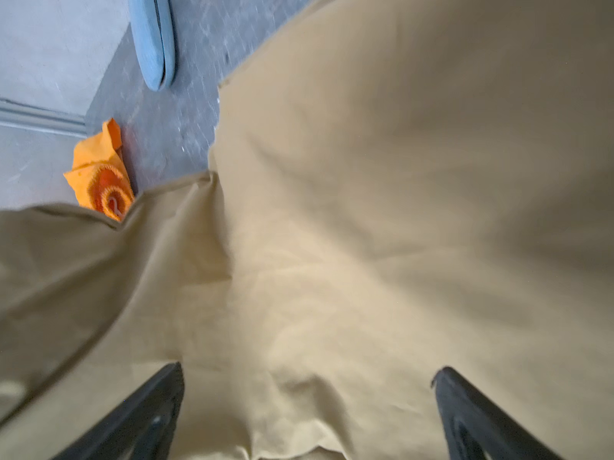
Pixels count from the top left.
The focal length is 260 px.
Can you tell me whether pixel [172, 176] or pixel [60, 66] is closer to the camera?
=> pixel [172, 176]
Can you tell me whether pixel [575, 96] or pixel [432, 56] is closer to the camera?
=> pixel [575, 96]
Can you tell me whether pixel [578, 139] or pixel [381, 28] is closer to the camera?
=> pixel [578, 139]
If I'm looking through this camera, how far away is pixel [495, 85]? Answer in cm.
=> 12.8 cm
I'm wondering how far pixel [495, 85] is from pixel [432, 56]. Answer in cm.
=> 3.6 cm
